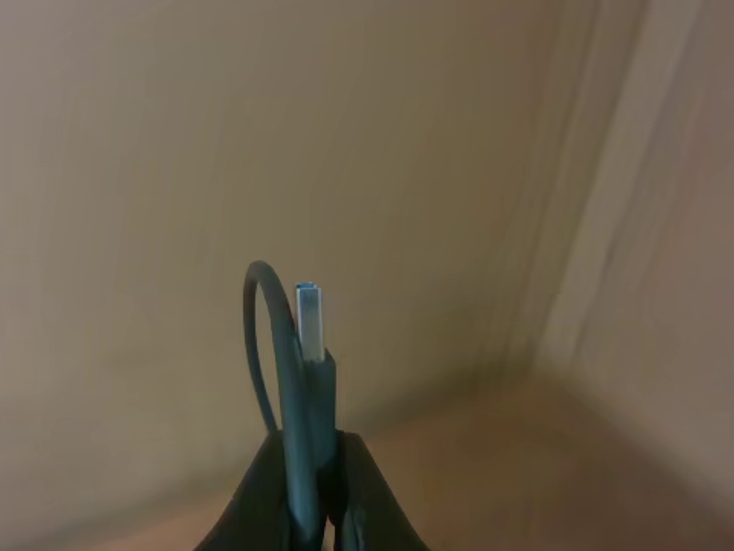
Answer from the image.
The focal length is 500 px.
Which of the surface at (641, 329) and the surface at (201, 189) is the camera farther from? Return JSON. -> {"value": "surface at (641, 329)"}
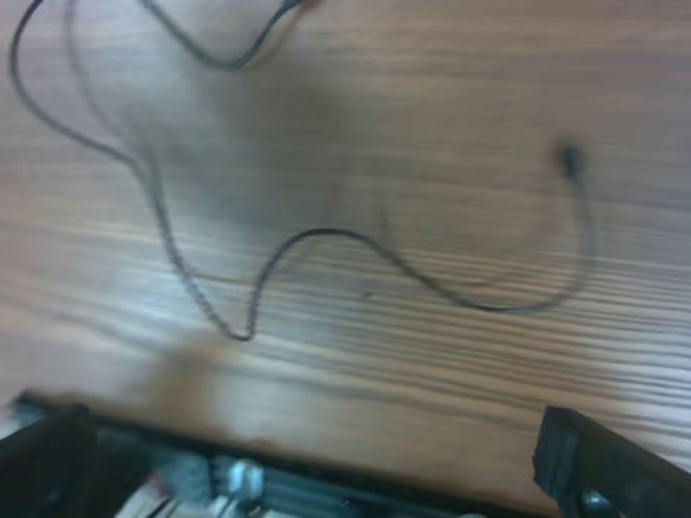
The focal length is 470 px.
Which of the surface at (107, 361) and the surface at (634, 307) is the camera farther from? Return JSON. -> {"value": "surface at (107, 361)"}
